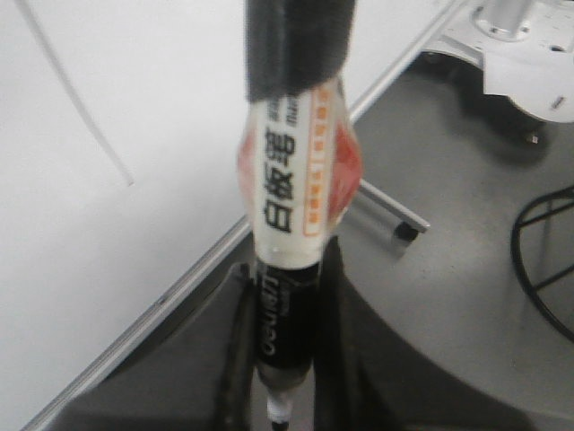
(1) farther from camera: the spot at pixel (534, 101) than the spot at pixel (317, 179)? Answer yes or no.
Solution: Yes
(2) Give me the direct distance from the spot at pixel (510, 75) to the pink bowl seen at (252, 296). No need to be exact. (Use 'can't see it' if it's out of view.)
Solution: can't see it
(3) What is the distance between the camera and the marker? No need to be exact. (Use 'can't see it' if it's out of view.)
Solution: Close to 86 mm.
